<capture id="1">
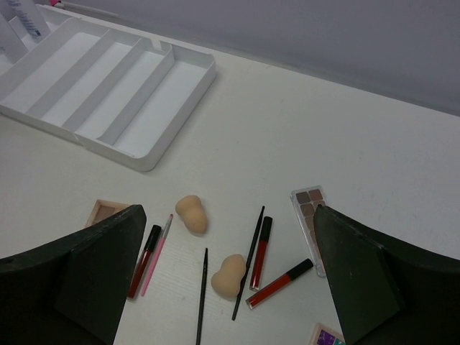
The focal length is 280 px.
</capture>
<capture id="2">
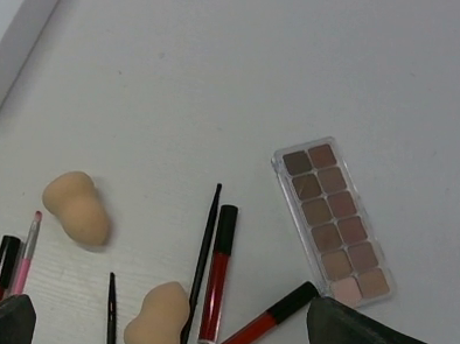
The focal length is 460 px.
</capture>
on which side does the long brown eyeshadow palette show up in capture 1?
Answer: Right.
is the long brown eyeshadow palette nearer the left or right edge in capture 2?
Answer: Right.
